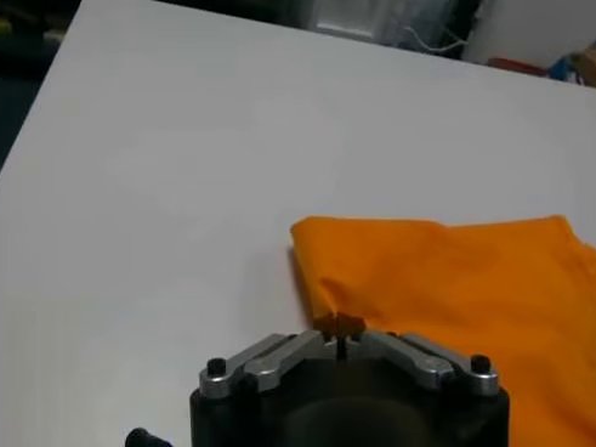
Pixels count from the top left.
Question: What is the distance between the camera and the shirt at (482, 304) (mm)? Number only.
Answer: 279

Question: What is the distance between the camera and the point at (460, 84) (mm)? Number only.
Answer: 571

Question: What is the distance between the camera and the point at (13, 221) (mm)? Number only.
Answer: 254

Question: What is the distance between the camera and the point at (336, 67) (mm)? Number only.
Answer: 510

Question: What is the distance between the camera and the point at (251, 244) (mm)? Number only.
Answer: 284

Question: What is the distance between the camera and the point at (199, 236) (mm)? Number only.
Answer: 279

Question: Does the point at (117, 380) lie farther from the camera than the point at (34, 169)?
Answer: Nope

